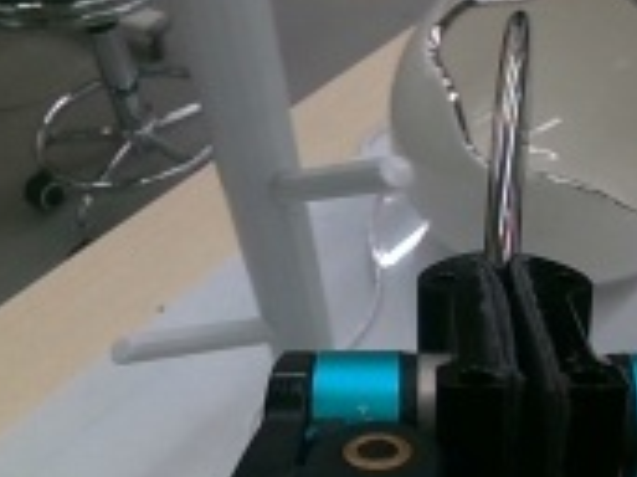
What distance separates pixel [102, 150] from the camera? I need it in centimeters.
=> about 156.2 cm
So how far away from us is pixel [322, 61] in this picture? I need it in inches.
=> about 67.5 in
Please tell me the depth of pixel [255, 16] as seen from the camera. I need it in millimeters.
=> about 174 mm
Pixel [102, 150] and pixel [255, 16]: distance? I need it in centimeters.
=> about 144.3 cm
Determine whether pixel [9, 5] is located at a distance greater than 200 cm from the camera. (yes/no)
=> no
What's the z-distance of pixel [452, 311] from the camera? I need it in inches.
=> about 4.2 in
